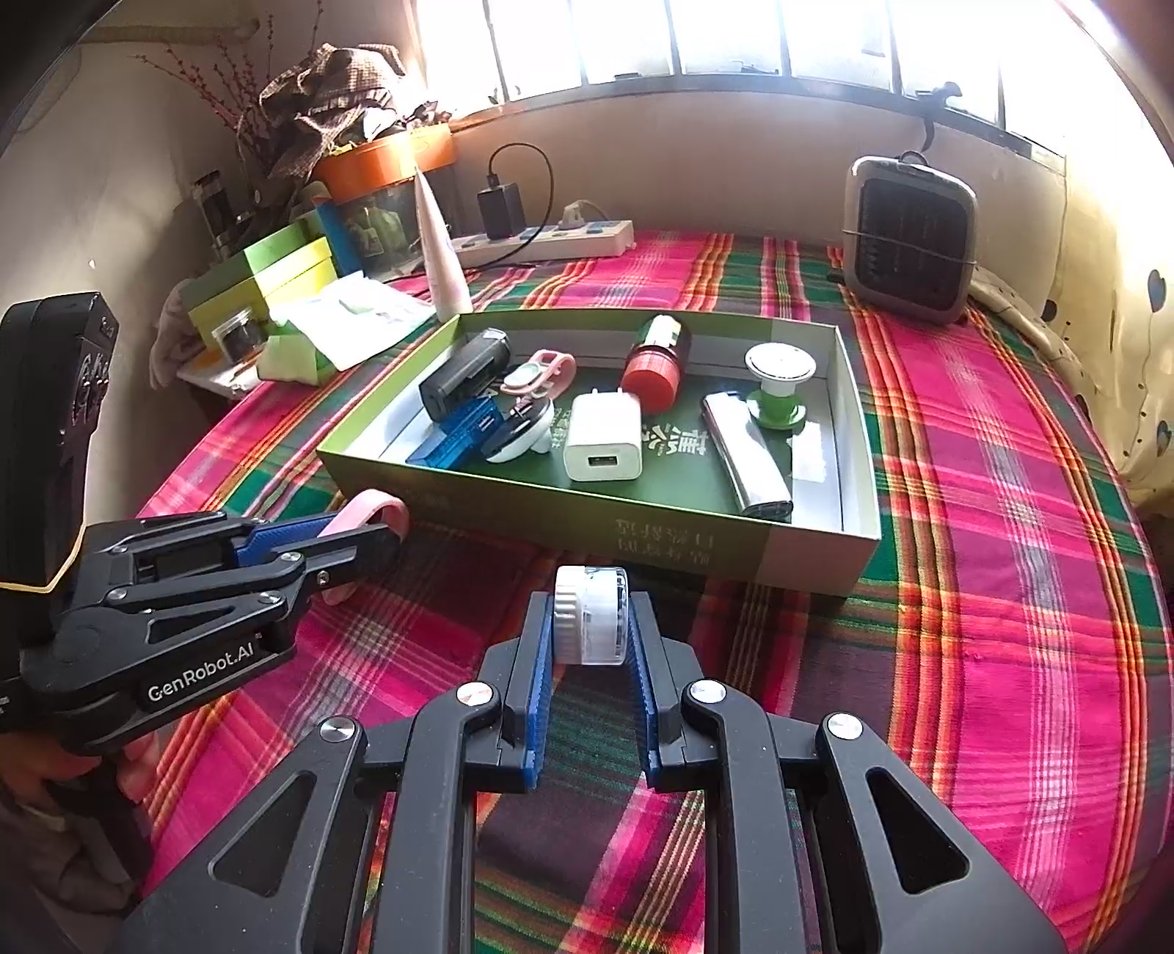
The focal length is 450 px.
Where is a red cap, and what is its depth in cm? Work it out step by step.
Position in the image: (650, 372)
Edges: (623, 374), (677, 390)
Apparent size = √((677 − 623)² + (390 − 374)²) = 56 px
Physical size ≈ 2.7 cm
Depth = focal length × physical size / apparent size = 450 × 2.7 / 56 = 21.7 cm
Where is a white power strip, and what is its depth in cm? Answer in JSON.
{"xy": [596, 240], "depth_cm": 42.8}
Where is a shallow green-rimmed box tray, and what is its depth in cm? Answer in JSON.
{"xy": [527, 498], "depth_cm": 15.8}
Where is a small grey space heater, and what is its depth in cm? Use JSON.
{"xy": [910, 230], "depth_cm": 23.7}
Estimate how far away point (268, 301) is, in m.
0.459
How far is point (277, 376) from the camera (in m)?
0.331
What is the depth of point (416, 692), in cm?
14.3
